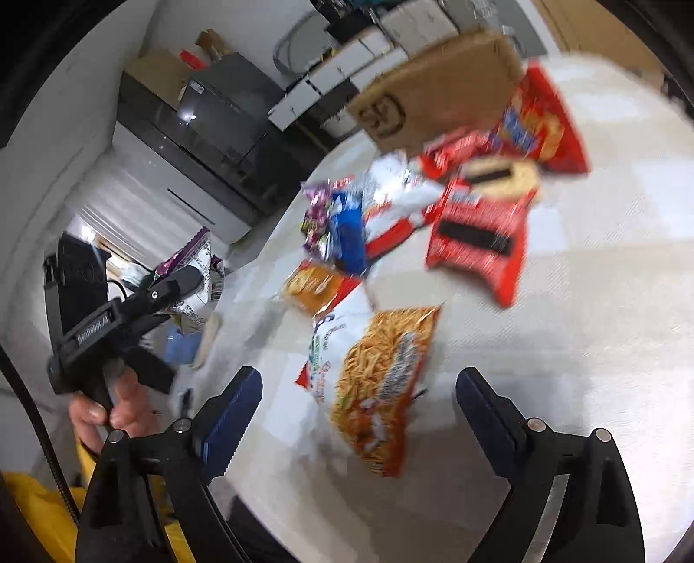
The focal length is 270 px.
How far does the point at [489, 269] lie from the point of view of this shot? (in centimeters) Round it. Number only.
15

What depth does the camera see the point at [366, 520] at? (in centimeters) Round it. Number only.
14

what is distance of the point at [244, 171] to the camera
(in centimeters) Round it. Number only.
221

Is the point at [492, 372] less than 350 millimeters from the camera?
yes

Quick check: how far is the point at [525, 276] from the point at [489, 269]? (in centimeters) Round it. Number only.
4

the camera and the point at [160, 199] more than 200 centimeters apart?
yes

